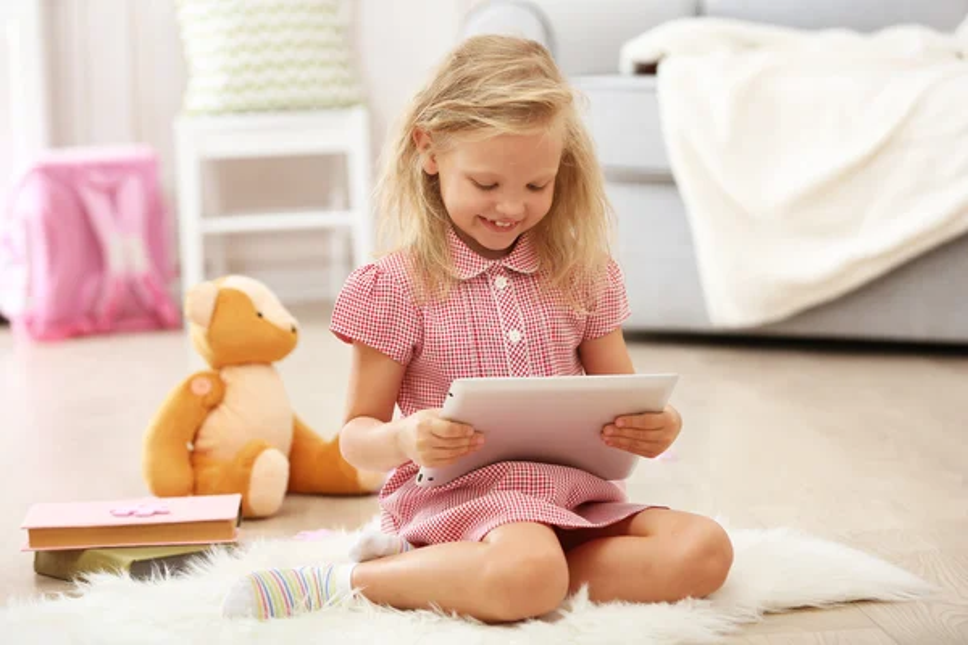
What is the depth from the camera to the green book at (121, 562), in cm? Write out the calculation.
Edges: (33, 560), (206, 552)
Physical size parallel to the image plane ≈ 18.9 cm
Size in pixels = √((206 - 33)² + (560 - 552)²) = 173 px
Focal length ≈ 2100 px
Depth = focal length · physical size / size in pixels = 2100 · 18.9 / 173 = 229.4 cm
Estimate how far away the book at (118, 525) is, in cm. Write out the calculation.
Edges: (22, 526), (238, 518)
Physical size parallel to the image plane ≈ 24.1 cm
Size in pixels = √((238 - 22)² + (526 - 518)²) = 216 px
Depth = focal length · physical size / size in pixels = 2100 · 24.1 / 216 = 234.3 cm
